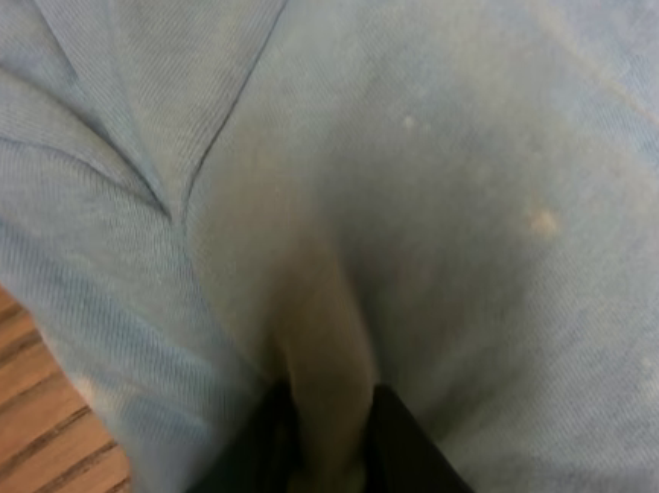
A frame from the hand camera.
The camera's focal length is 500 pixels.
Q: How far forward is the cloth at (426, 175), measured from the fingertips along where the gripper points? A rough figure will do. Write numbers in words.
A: three centimetres
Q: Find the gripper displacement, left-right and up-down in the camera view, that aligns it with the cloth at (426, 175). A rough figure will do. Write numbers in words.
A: two centimetres right, four centimetres up
